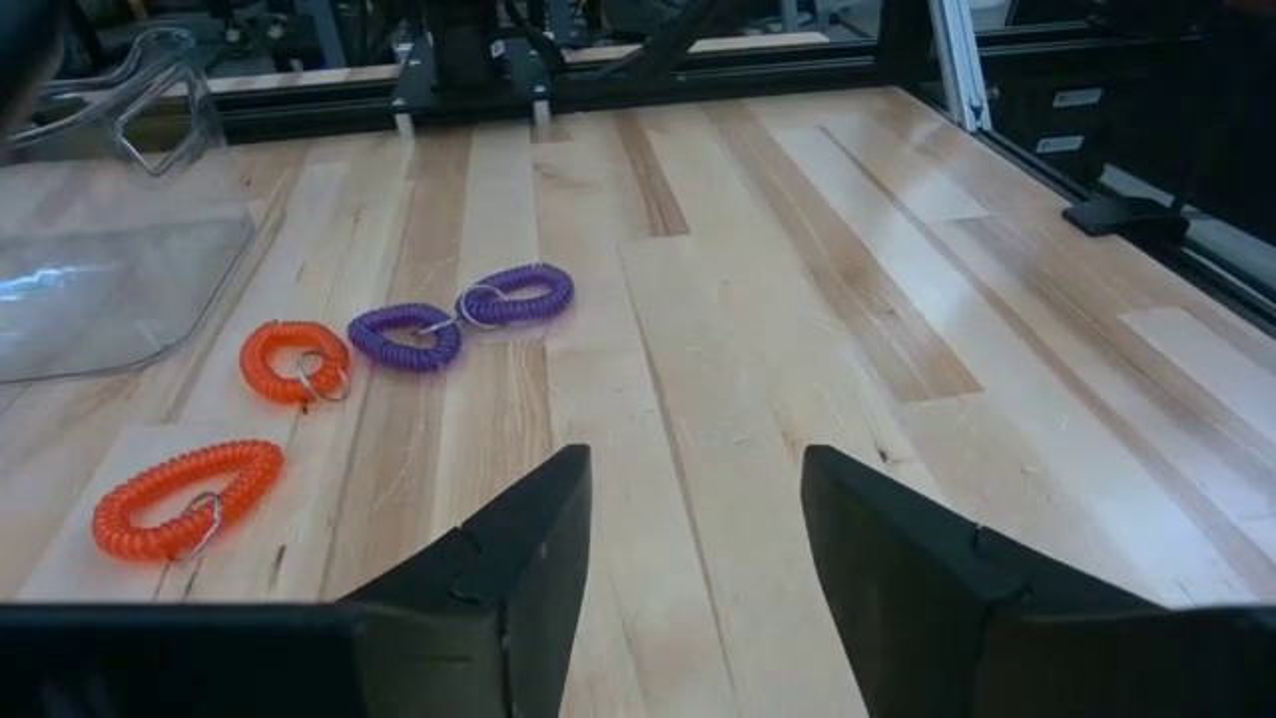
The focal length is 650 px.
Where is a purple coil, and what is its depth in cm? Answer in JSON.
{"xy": [395, 356], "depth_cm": 29.2}
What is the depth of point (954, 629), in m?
0.065
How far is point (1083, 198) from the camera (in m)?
0.401
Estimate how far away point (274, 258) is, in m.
0.379
